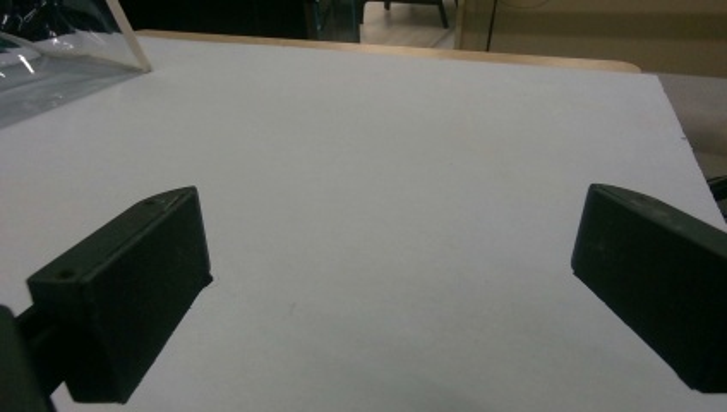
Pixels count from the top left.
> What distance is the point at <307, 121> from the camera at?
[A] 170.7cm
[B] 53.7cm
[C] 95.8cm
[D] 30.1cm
[D] 30.1cm
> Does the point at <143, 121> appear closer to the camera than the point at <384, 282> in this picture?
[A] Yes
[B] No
[B] No
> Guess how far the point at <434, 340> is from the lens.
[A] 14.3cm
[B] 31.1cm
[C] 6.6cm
[A] 14.3cm
